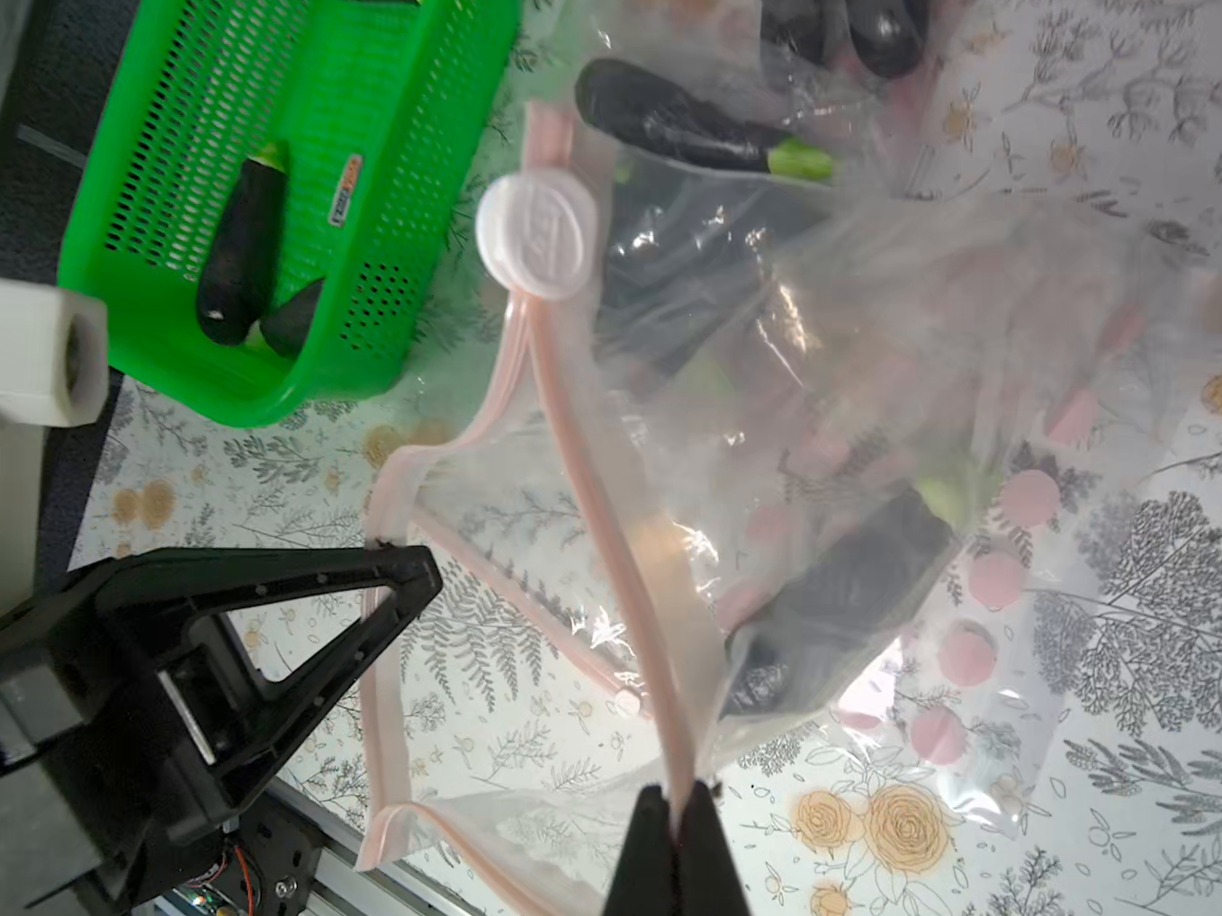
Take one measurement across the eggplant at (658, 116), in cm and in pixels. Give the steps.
Actual size ≈ 14.6 cm
Opposite edges: (577, 81), (803, 179)
Apparent size = √((803 − 577)² + (179 − 81)²) = 246 px
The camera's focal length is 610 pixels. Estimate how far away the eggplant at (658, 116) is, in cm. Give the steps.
Distance = focal length × actual size ÷ apparent size = 610 × 14.6 ÷ 246 = 36.2 cm
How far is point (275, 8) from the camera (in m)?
0.481
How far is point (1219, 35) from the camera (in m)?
0.305
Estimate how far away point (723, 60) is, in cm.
39.0
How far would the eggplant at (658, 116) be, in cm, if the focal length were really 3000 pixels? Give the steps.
Distance = focal length × actual size ÷ apparent size = 3000 × 14.6 ÷ 246 = 178.0 cm
